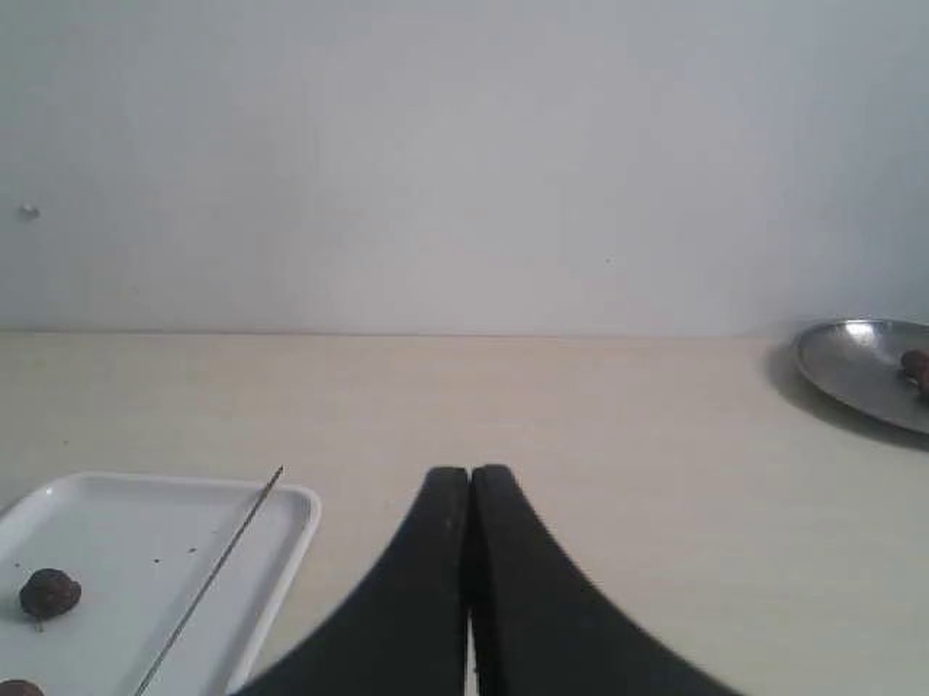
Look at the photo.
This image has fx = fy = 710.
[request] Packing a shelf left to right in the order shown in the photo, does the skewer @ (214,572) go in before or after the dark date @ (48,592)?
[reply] After
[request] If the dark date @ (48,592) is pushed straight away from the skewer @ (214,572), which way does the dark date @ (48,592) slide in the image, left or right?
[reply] Left
